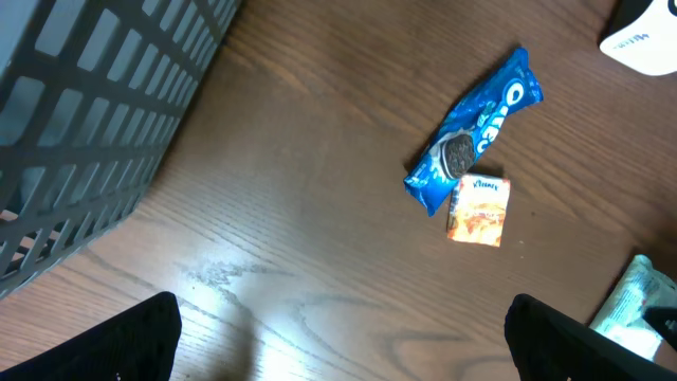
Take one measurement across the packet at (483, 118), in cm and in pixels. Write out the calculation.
Actual span ~ 17.5 cm
Edge pixels: (411, 194), (529, 71)
Span in pixels = sqrt((529 - 411)**2 + (194 - 71)**2) = 170 px
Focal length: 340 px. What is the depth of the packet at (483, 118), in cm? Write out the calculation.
Depth = focal length * actual span / span in pixels = 340 * 17.5 / 170 = 35.0 cm
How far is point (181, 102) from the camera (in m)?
0.305
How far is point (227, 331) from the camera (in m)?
0.369
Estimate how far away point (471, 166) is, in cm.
35.0
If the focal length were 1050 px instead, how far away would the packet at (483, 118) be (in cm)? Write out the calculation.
Depth = focal length * actual span / span in pixels = 1050 * 17.5 / 170 = 108.1 cm
